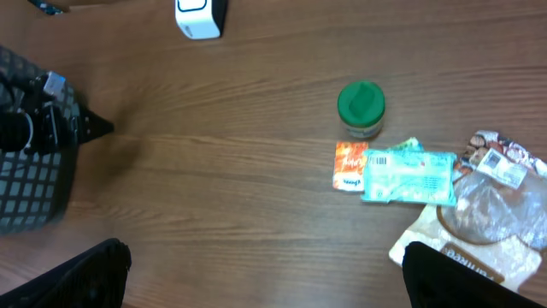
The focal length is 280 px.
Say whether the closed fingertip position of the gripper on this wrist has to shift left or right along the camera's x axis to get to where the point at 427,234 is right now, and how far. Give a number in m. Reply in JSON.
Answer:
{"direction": "right", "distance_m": 0.207}

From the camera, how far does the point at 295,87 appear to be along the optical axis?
52.3cm

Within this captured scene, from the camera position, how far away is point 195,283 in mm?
506

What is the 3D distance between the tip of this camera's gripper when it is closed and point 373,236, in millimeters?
376

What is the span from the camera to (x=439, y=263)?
0.248 feet

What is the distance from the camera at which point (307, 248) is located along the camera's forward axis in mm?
453

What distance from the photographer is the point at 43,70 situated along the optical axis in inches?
23.81

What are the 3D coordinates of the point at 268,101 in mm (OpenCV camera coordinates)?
(-4, -99, 536)

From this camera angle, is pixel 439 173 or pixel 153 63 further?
pixel 153 63

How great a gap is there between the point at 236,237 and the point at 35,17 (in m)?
1.00

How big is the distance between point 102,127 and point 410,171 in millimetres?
517

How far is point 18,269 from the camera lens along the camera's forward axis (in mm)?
669

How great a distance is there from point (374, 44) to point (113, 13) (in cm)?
70.6

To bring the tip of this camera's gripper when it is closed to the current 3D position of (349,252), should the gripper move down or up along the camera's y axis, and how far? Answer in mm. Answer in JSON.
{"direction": "down", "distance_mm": 121}

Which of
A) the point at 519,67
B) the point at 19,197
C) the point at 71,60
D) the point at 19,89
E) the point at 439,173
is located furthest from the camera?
the point at 71,60

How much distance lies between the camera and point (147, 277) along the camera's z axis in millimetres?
543

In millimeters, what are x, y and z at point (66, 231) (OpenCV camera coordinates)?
(-480, 184, 643)

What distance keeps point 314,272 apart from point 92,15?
900mm

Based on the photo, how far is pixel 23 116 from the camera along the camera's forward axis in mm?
420

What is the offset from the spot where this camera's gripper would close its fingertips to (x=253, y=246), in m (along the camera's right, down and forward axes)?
(-0.030, 0.129, 0.389)

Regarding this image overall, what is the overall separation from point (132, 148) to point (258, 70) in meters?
0.34

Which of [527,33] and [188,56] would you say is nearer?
[527,33]

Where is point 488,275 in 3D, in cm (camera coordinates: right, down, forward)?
(26.0, 14.7, 32.8)

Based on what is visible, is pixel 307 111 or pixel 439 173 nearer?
pixel 439 173

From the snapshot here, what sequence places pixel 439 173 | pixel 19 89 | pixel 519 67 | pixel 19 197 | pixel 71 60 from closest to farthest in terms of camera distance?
pixel 439 173 < pixel 519 67 < pixel 19 89 < pixel 19 197 < pixel 71 60

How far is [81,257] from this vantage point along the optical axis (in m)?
0.08

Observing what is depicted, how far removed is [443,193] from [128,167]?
606 mm
